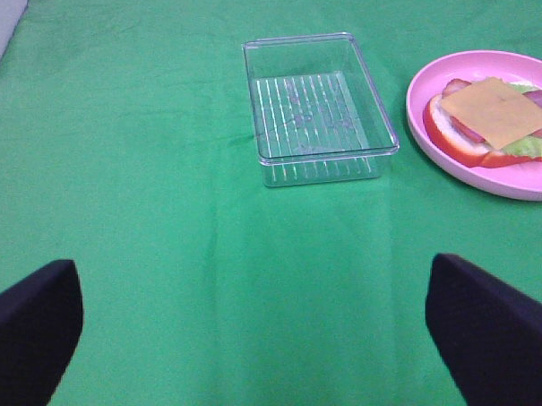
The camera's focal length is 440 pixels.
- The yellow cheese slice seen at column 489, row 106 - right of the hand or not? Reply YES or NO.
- YES
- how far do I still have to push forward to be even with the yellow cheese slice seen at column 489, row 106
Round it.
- approximately 36 centimetres
